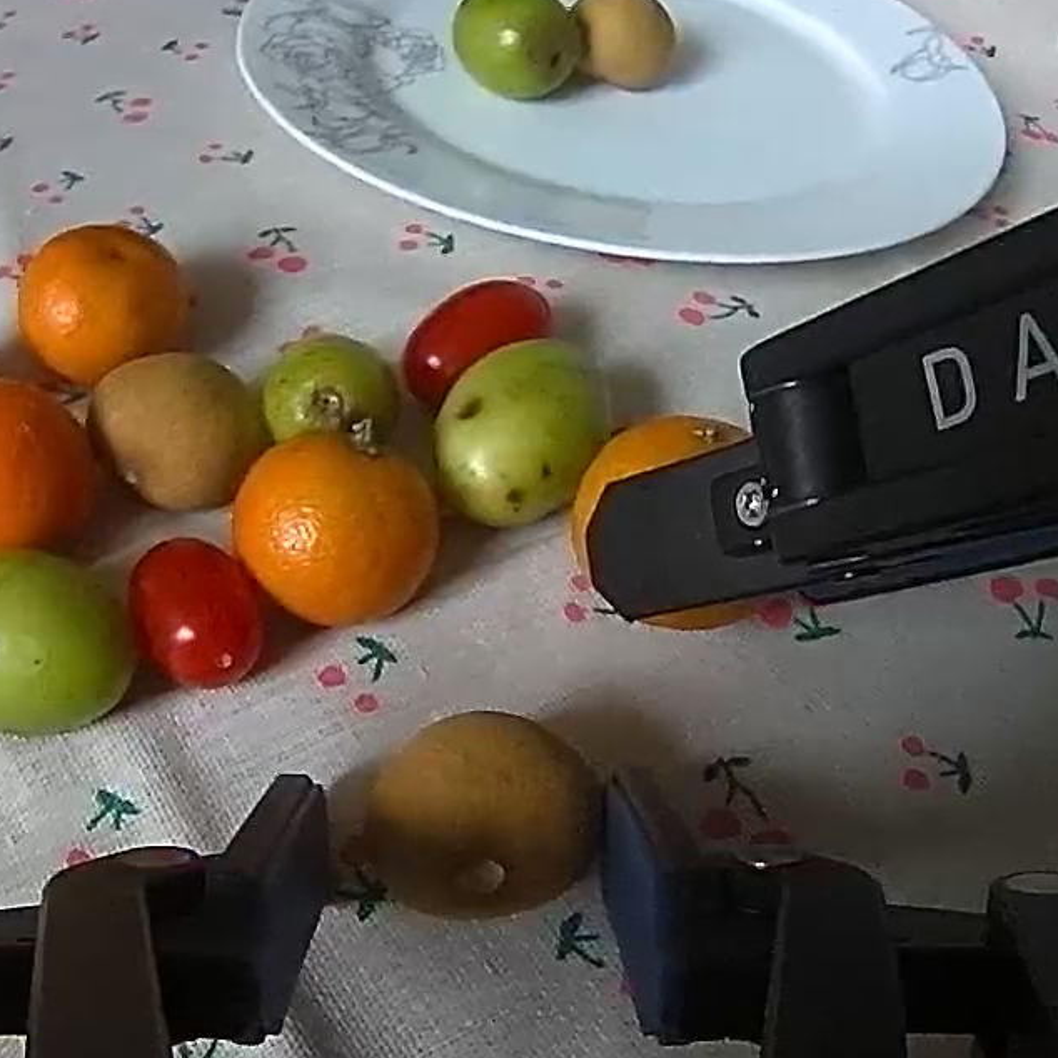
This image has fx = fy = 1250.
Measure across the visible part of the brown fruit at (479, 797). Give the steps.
True size ≈ 2.5 cm
Edges: (479, 711), (479, 916)
Size in the image = 916 - 711 = 205 px
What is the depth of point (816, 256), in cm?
25.0
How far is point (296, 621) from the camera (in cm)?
19.2
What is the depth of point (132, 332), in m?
0.218
